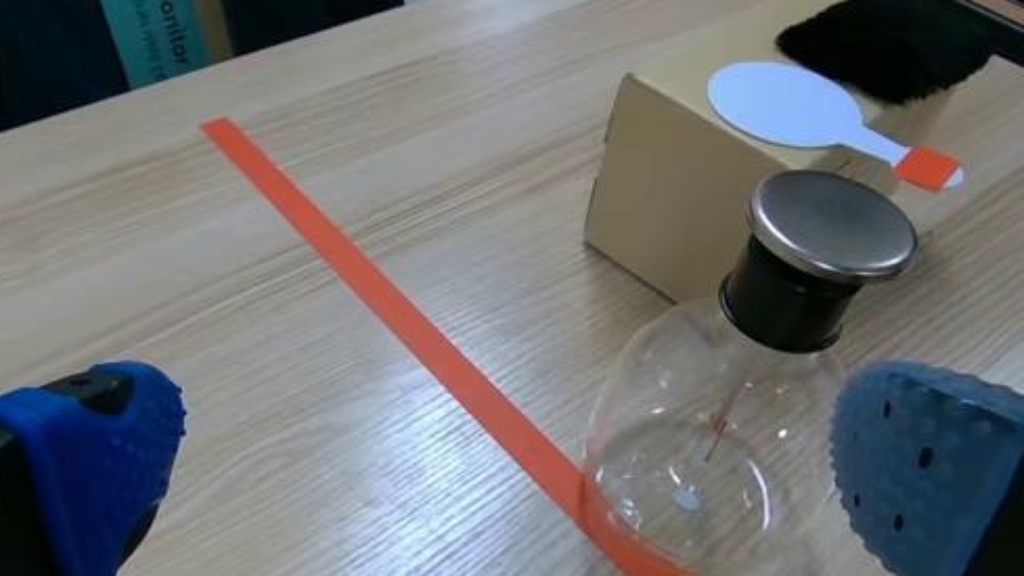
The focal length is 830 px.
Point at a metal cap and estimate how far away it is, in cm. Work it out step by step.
Location: (817, 220)
Edges: (753, 201), (914, 255)
Span in pixels = √((914 - 753)² + (255 - 201)²) = 170 px
True span ≈ 4.7 cm
Distance from the camera = focal length · true span / span in pixels = 830 · 4.7 / 170 = 22.9 cm
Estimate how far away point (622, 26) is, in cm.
61.0
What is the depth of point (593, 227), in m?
0.44
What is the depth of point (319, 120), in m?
0.52
